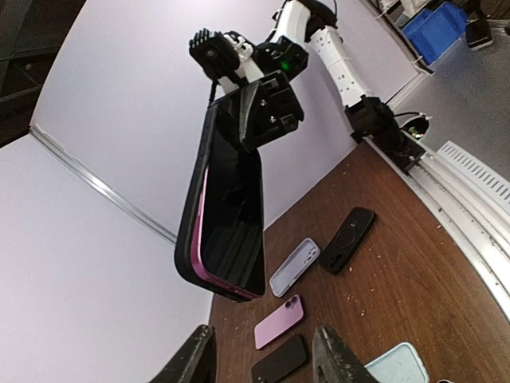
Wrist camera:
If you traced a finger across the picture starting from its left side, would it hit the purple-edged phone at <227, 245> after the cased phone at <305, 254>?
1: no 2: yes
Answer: 1
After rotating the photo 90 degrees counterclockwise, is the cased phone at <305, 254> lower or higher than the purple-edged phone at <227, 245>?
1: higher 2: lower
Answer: 1
